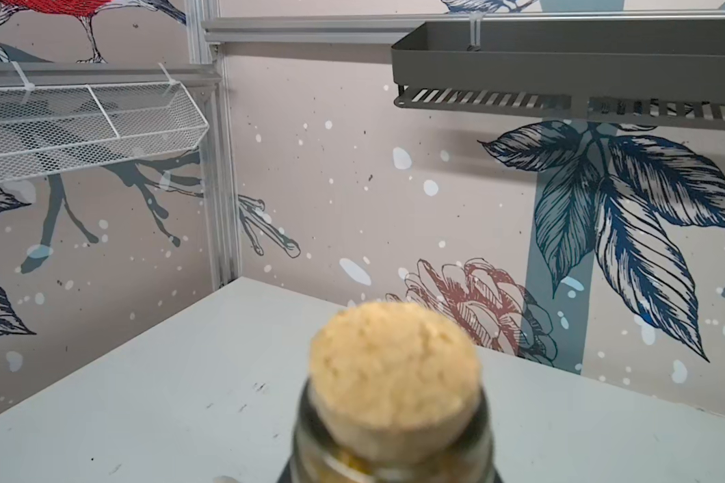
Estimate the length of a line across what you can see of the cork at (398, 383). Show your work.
True size: about 2.2 cm
Opposite edges: (308, 383), (482, 383)
Size in the image = 482 - 308 = 174 px
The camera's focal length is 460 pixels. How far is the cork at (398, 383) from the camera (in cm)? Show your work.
Distance from the camera = focal length * true size / size in the image = 460 * 2.2 / 174 = 5.8 cm
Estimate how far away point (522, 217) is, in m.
0.644
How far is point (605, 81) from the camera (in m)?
0.410
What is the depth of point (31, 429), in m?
0.505
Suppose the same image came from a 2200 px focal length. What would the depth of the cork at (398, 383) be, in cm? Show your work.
Distance from the camera = focal length * true size / size in the image = 2200 * 2.2 / 174 = 27.8 cm
